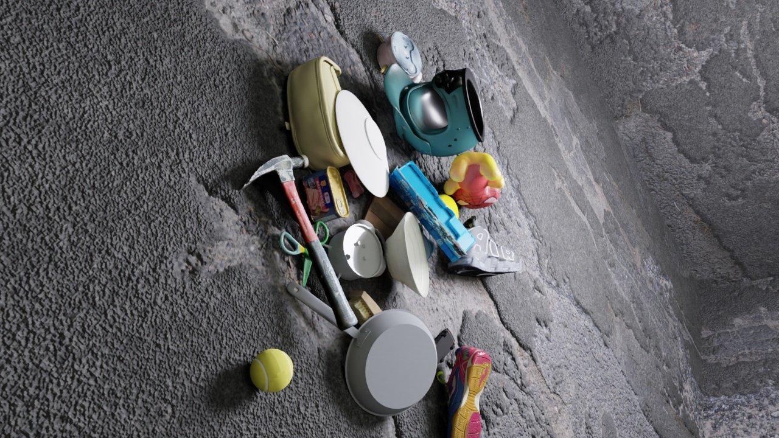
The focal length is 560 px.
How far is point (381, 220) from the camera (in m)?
1.19
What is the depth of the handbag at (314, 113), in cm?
111.6
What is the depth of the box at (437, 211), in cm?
124.6
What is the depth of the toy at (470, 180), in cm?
140.1
